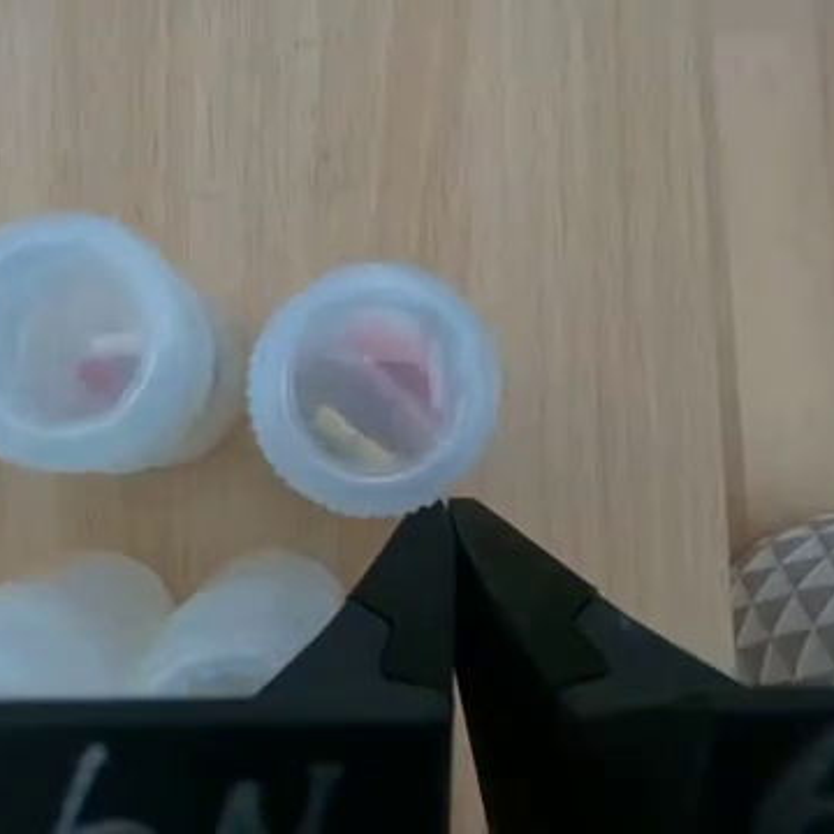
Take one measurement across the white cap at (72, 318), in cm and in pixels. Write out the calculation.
Real span ≈ 3.1 cm
Edges: (72, 216), (72, 471)
Span in pixels = 471 − 216 = 255 px
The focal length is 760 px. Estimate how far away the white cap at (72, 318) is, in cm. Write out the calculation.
Distance = focal length × real span ÷ span in pixels = 760 × 3.1 ÷ 255 = 9.2 cm
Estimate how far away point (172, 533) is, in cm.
14.6
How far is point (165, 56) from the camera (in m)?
0.15
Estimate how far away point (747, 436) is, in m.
0.30
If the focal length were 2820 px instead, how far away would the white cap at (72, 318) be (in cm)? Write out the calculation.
Distance = focal length × real span ÷ span in pixels = 2820 × 3.1 ÷ 255 = 34.3 cm
